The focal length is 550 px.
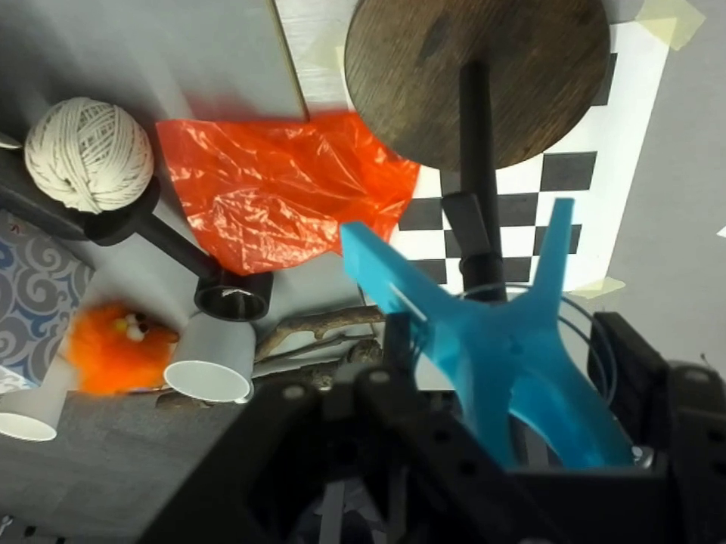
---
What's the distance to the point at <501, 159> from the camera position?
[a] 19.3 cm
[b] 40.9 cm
[b] 40.9 cm

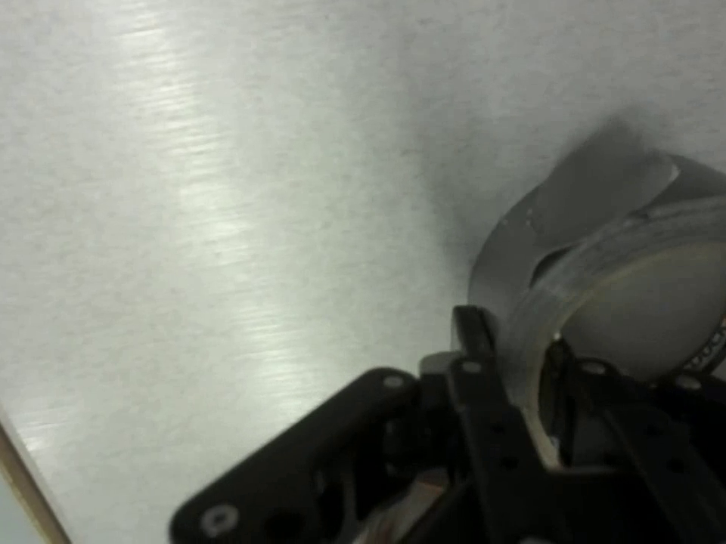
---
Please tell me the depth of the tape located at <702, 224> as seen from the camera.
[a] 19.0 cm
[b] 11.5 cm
[b] 11.5 cm

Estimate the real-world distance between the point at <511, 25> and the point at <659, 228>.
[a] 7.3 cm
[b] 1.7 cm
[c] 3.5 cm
[a] 7.3 cm

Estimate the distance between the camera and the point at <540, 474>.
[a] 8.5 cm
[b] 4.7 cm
[a] 8.5 cm

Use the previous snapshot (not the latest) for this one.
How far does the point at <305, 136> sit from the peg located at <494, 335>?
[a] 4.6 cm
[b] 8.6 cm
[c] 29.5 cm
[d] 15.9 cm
[c] 29.5 cm

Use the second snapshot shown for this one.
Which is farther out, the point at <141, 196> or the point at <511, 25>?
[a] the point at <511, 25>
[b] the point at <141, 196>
[b] the point at <141, 196>

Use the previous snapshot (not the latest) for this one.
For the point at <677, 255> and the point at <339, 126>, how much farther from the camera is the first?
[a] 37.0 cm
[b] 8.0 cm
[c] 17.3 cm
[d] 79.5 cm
[b] 8.0 cm

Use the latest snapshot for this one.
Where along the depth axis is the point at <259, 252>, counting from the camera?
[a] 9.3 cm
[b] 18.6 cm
[b] 18.6 cm

